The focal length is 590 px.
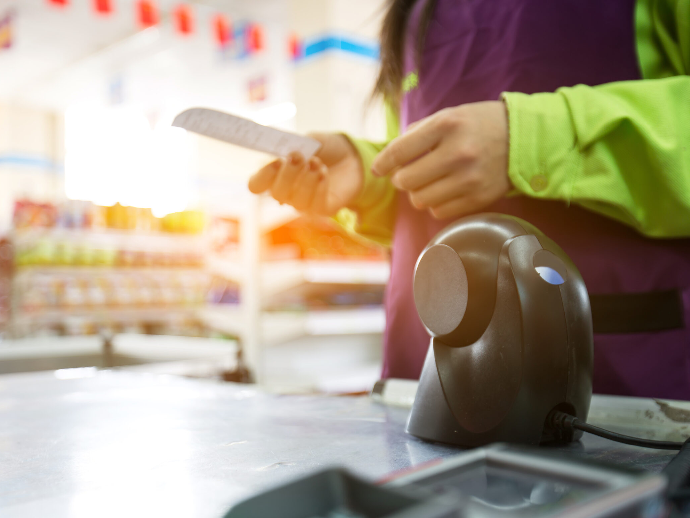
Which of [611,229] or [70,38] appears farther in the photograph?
[70,38]

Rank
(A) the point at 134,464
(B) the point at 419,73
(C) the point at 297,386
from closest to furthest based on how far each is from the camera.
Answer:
(A) the point at 134,464 < (B) the point at 419,73 < (C) the point at 297,386

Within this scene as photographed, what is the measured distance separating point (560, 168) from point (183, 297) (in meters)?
3.84

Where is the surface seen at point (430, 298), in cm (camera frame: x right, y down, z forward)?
(7, 3, 51)

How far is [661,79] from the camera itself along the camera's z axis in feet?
2.07

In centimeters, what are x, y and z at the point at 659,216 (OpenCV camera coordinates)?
(34, -5, 65)

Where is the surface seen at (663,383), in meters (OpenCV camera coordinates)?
(0.37, 0.15, 0.69)

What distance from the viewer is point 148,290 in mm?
4105

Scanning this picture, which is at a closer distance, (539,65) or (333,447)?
(333,447)

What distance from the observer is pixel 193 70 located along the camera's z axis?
294 inches

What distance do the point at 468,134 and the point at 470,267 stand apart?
19cm

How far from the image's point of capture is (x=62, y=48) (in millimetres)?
6838

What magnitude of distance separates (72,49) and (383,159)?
7401mm

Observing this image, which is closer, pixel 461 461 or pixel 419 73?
pixel 461 461

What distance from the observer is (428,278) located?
510 mm

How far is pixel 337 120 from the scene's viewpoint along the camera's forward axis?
395 cm

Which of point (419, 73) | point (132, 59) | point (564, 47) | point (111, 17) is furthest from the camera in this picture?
point (132, 59)

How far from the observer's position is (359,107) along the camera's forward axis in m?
4.02

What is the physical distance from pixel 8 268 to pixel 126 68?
4.31 m

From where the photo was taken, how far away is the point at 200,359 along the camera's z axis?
2241 millimetres

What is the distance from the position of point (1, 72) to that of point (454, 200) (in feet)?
28.2

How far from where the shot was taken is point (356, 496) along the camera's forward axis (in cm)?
20

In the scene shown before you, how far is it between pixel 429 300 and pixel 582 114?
283mm
